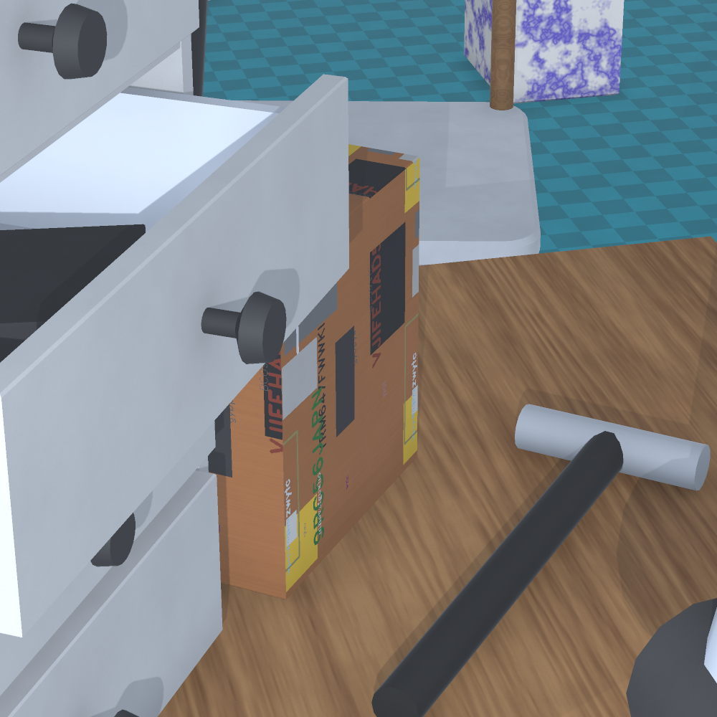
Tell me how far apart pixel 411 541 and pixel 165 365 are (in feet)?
1.378

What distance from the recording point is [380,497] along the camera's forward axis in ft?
4.080

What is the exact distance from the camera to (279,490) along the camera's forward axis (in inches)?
44.12

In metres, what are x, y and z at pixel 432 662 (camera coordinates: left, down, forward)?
(-0.036, 0.146, 1.059)

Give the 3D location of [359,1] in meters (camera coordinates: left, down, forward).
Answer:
(-0.002, -0.722, 4.445)

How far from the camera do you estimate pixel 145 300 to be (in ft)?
2.559

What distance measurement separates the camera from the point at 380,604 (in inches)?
45.16

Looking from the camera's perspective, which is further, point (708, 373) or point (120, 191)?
point (708, 373)

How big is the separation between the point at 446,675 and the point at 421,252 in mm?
1221

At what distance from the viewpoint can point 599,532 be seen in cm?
121.0

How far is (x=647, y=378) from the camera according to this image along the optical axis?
1372 mm

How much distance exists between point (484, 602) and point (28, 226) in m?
0.296

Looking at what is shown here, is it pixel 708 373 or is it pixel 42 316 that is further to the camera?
pixel 708 373

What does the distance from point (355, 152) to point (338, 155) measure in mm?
255

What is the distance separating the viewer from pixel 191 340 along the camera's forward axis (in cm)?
82.6

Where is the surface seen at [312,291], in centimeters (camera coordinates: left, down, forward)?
(2.0, -2.9, 94.5)

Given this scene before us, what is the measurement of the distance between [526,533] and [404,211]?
0.614 feet

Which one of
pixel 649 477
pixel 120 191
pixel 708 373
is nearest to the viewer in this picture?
pixel 120 191

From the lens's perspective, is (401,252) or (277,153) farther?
(401,252)

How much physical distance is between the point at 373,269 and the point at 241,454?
0.418ft

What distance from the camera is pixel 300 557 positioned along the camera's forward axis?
1.156 meters

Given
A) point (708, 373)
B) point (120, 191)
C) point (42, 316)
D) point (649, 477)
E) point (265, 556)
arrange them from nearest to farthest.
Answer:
point (42, 316) → point (120, 191) → point (265, 556) → point (649, 477) → point (708, 373)

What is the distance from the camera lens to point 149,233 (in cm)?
79.7
